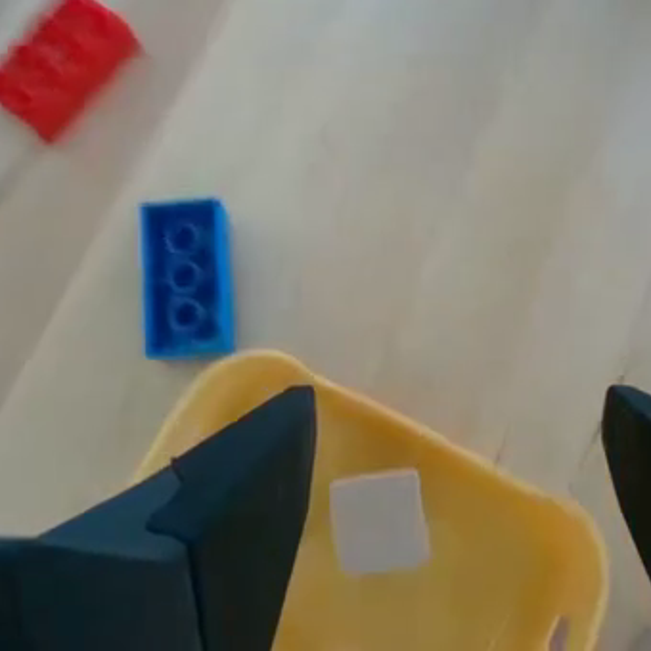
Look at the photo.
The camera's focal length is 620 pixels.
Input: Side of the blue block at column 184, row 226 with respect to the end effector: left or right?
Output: Left.
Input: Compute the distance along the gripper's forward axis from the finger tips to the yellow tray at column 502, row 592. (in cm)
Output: Roughly 10.1 centimetres.
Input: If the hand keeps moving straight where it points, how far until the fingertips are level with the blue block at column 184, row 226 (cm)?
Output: Roughly 16.1 centimetres.
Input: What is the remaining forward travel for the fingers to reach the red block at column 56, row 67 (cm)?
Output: Roughly 19.6 centimetres.
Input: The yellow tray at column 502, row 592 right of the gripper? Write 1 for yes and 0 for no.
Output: 1
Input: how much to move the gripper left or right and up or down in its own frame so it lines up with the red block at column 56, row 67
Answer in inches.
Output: Left: 6.4 inches and up: 2.5 inches.
